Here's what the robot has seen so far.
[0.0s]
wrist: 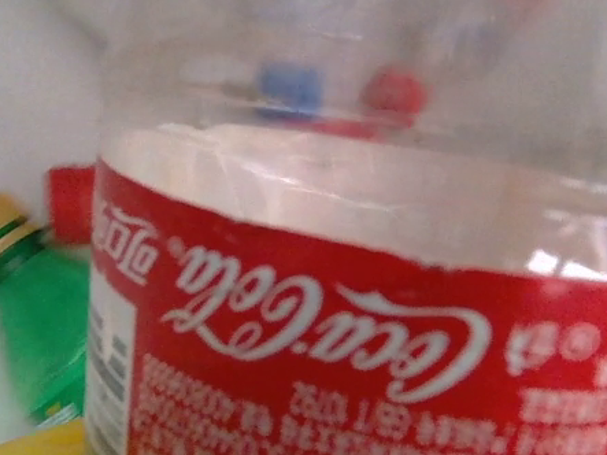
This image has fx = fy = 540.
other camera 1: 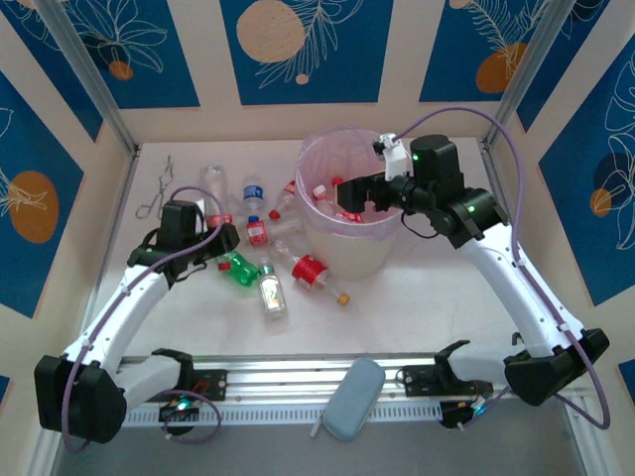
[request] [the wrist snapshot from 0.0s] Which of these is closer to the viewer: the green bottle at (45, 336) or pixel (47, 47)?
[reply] green bottle at (45, 336)
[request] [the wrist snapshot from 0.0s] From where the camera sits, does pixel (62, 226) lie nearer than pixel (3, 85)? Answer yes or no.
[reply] Yes.
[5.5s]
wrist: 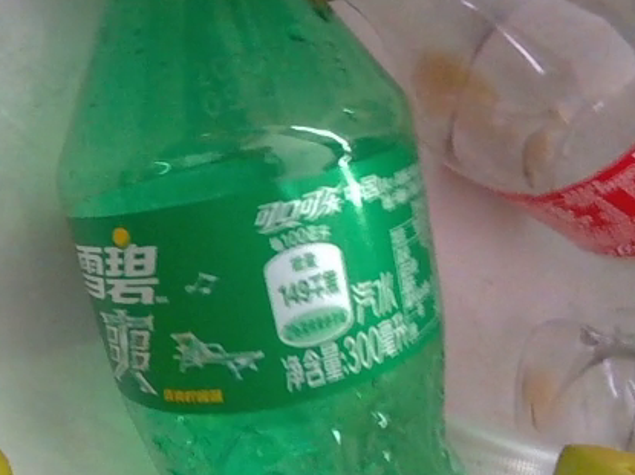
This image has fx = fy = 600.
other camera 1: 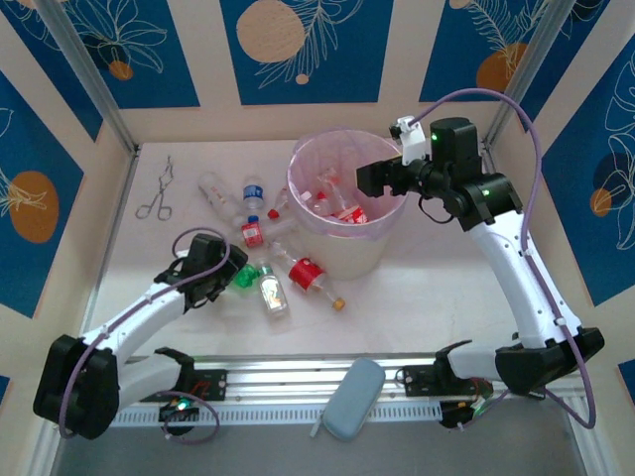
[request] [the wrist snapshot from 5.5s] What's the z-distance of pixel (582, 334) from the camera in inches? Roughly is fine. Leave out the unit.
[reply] 7
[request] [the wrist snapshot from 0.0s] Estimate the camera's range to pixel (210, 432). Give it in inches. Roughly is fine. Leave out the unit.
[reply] 2
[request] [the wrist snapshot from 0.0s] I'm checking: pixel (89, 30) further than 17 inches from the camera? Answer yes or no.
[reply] No.
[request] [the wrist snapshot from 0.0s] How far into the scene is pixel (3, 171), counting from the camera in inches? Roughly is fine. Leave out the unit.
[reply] 8
